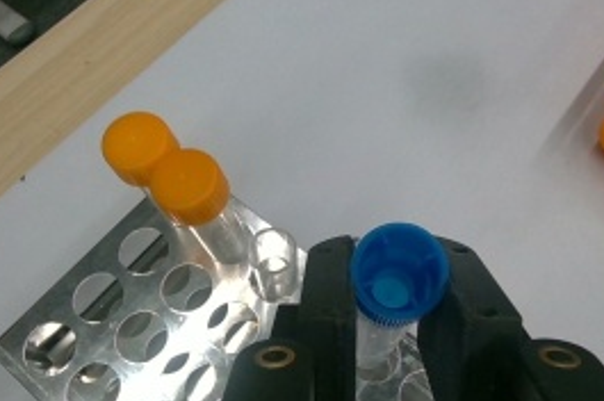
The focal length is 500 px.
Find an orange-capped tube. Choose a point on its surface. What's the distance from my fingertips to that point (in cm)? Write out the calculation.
Where the fingertips would meet: at (387, 274), depth ≈ 11.2 cm
Orange-capped tube: at (190, 181), depth ≈ 14.3 cm
Ahead = object depth - fingertip depth = 14.3 - 11.2 = 3.1 cm
Right of the fingertips ≈ -5.4 cm
Down from the fingertips ≈ -2.5 cm
Distance = √(ahead² + right² + down²) = √(3.1² + (-5.4)² + (-2.5)²) = 6.7 cm
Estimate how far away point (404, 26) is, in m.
0.327
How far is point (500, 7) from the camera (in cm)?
33.4
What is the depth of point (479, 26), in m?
0.328
